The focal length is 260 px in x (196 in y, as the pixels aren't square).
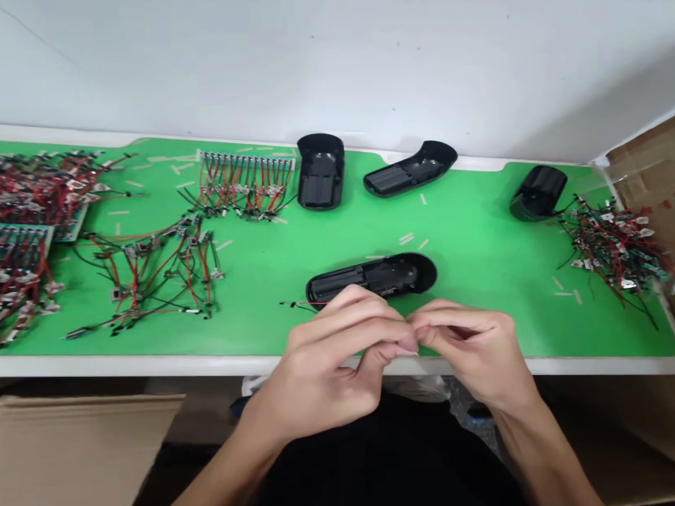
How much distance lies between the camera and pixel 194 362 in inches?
12.06

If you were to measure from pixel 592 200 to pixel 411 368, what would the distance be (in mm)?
398

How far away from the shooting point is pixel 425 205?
1.104 feet

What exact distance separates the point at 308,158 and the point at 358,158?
2.99 inches

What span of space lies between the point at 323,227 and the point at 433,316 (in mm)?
205

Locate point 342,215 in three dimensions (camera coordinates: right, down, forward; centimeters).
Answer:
(0.8, -6.5, 34.0)

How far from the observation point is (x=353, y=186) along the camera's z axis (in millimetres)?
358

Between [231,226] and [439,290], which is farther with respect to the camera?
[231,226]

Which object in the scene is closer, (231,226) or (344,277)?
(344,277)

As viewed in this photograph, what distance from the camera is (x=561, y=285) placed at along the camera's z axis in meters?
0.279

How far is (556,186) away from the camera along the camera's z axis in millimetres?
299

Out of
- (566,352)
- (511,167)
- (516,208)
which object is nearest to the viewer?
(566,352)

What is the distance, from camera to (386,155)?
374mm

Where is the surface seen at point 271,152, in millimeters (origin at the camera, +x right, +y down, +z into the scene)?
(-92, -194, 388)

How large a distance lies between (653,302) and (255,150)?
598 millimetres

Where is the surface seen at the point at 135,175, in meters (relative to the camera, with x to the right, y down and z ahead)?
(-0.257, -0.136, 0.390)

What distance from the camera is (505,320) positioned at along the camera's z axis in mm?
188

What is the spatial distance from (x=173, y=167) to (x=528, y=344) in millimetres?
537

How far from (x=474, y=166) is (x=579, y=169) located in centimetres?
17.6

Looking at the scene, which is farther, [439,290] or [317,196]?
[317,196]

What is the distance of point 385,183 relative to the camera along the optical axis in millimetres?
320

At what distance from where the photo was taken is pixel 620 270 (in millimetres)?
263

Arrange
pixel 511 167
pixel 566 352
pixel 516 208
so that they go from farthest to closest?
1. pixel 511 167
2. pixel 516 208
3. pixel 566 352
